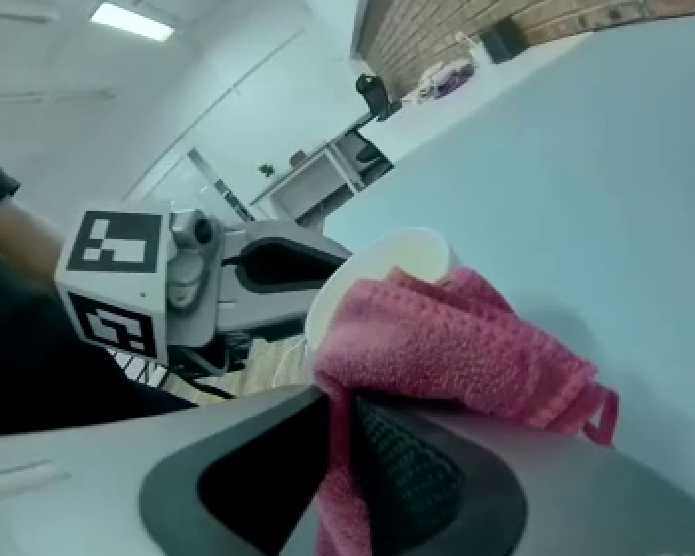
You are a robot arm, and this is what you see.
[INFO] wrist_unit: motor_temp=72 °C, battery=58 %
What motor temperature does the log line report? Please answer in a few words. 72 °C
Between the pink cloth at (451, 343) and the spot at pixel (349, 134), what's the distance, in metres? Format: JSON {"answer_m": 3.69}
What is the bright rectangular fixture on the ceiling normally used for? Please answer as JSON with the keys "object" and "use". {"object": "ceiling light", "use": "illuminating the room"}
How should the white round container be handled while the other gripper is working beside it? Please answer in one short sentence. It should be held steady with a gentle grip so that it is neither tipped nor crushed.
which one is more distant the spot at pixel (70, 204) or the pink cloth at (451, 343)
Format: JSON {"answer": "spot at pixel (70, 204)"}
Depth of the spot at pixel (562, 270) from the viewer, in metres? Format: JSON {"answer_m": 0.18}
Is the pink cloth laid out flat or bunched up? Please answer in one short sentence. The pink cloth is bunched up.
